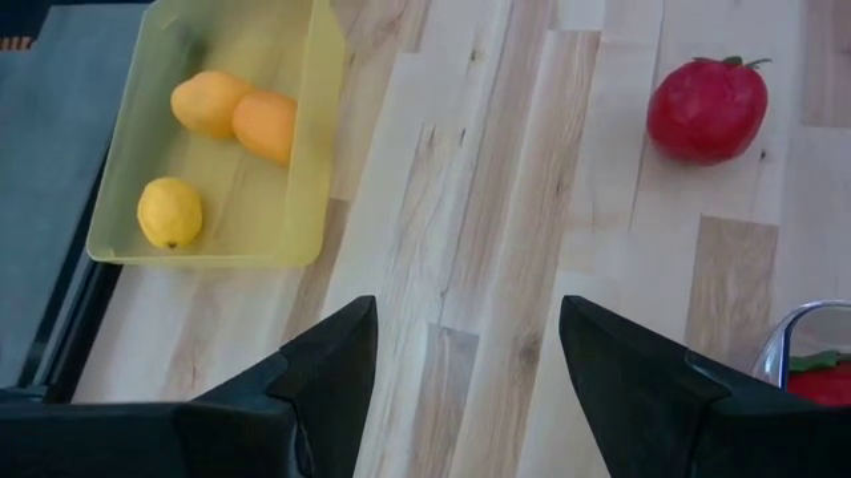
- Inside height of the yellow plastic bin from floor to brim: 6.5 cm
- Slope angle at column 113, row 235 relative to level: 59°
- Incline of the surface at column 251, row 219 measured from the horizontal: 1°
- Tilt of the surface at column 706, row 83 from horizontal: 12°
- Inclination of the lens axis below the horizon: 68°
